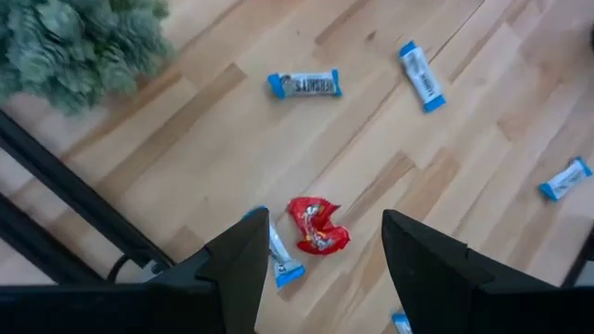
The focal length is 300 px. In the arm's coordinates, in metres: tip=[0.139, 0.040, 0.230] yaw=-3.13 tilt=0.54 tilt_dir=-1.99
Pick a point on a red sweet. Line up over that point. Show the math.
Red sweet: pixel (316, 225)
Going straight down, the gripper lands at: (258, 214)
Offset right in the picture ≈ 0.062 m
Offset up in the picture ≈ -0.013 m
Picture right, in the arm's axes = (cos(yaw), sin(yaw)) = (cos(-3.13), sin(-3.13)) = (-1.000, -0.012)
Picture up, in the arm's axes = (-sin(yaw), cos(yaw)) = (0.012, -1.000)
Move = offset right × picture right + offset up × picture up = 0.062 × (-1.000, -0.012) + (-0.013) × (0.012, -1.000) = (-0.062, 0.012) m
Goal = tip + move = (0.139, 0.040) + (-0.062, 0.012) = (0.077, 0.052) m
Distance to move = √((-0.062)² + 0.012²) = 0.063 m
Lined up already (within 0.02 m)? 0.063 ≥ 0.02, so no
